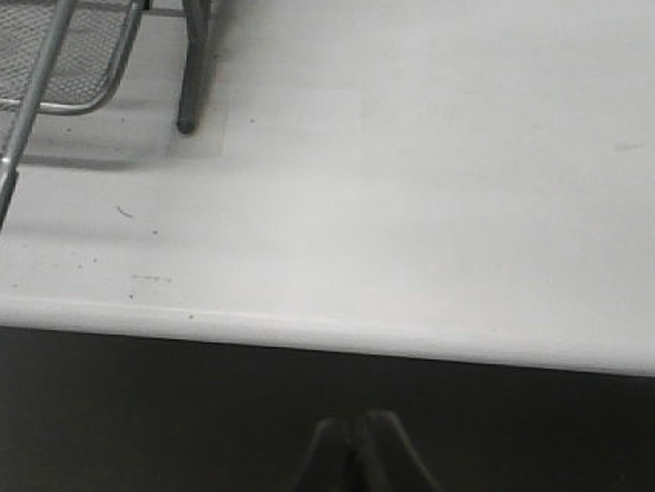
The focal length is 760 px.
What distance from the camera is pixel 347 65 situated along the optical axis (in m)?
0.45

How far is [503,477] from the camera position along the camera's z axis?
103.1cm

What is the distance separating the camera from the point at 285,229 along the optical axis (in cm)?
39.6

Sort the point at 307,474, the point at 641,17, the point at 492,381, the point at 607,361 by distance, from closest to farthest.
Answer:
the point at 307,474
the point at 607,361
the point at 641,17
the point at 492,381

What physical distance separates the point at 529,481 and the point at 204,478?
0.45 m

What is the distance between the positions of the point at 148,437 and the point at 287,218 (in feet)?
2.58

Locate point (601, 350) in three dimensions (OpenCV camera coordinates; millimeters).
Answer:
(131, 50, 358)

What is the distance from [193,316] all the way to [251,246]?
0.156ft

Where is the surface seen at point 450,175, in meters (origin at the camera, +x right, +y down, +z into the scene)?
(0.067, -0.038, 0.410)

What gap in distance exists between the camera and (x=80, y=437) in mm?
1105

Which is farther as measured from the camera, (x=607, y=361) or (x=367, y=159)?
(x=367, y=159)

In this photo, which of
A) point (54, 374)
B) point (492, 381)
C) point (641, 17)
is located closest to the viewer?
point (641, 17)

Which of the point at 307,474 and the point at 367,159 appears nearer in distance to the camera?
the point at 307,474

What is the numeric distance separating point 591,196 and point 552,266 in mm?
49

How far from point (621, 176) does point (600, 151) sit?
0.02m

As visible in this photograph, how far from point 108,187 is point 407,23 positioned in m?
0.20

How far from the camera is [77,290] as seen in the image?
382mm

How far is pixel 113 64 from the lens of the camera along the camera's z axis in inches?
14.92

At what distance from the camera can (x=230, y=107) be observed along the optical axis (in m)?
0.44

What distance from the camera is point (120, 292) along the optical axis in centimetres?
38.1

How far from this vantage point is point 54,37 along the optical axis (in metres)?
0.32

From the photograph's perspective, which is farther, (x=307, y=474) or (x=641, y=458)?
(x=641, y=458)

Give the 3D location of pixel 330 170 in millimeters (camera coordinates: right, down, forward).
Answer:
(2, -41, 414)
